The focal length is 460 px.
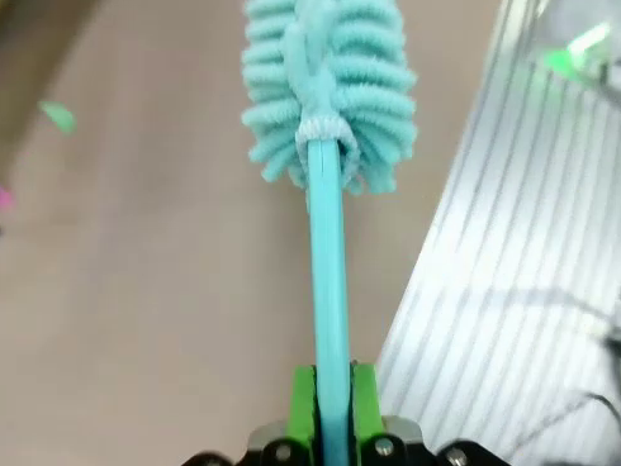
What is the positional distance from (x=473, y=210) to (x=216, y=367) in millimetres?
378

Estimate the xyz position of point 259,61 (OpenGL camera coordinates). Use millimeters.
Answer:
(-17, 57, -145)

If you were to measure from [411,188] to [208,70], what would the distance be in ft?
0.739

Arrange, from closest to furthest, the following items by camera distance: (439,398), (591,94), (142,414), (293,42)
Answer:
(293,42), (142,414), (439,398), (591,94)

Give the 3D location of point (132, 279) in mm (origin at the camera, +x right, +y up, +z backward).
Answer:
(-162, -41, -395)

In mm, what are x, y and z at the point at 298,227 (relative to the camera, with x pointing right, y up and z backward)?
(-11, 5, -410)

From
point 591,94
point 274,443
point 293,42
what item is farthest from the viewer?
point 591,94

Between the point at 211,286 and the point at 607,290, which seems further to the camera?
the point at 607,290

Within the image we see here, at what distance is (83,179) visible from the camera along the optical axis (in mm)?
403

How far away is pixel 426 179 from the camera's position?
0.424m

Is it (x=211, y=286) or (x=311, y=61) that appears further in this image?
(x=211, y=286)

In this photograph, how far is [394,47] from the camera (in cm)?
14.0

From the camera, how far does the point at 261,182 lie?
41.2 cm

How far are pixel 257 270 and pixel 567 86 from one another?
0.553 m

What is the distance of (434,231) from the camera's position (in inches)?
22.32

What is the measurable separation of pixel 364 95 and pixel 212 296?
0.985 feet

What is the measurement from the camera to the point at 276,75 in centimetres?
13.7

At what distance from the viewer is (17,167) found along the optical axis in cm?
40.0

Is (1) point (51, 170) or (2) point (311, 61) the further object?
(1) point (51, 170)

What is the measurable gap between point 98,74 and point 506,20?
1.889 ft

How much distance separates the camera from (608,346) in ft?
1.835

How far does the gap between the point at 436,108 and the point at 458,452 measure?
391 mm

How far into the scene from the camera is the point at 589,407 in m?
0.542
